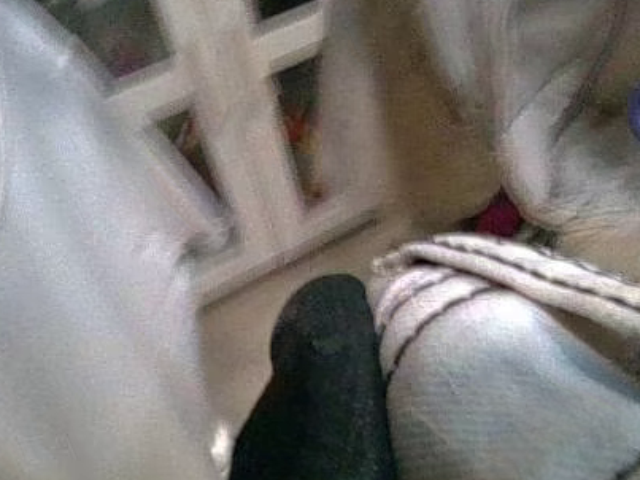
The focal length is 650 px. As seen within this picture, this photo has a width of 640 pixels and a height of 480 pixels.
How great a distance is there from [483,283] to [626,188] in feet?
1.276

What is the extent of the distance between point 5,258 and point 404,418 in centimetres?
33.9

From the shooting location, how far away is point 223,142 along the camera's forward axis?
42.78 inches

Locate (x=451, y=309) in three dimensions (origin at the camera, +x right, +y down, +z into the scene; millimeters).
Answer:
(14, 8, 70)

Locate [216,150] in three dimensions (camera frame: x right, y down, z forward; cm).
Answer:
(-17.2, -14.9, 109.2)

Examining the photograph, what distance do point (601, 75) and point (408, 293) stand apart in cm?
48.6

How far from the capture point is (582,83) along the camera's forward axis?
1.630ft

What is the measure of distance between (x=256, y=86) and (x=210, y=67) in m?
0.084

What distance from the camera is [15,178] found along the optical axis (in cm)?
36.1

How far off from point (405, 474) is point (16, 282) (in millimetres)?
345

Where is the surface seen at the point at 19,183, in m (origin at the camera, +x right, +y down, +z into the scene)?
(-0.168, -0.031, 0.365)

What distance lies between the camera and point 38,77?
0.388 metres

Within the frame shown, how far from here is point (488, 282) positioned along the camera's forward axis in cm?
7.6

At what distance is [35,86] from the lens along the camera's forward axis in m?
0.385

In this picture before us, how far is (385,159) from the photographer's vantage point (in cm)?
58.1

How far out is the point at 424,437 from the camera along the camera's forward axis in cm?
6.2

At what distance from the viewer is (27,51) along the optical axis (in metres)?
0.382

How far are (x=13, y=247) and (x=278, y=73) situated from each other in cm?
77.5
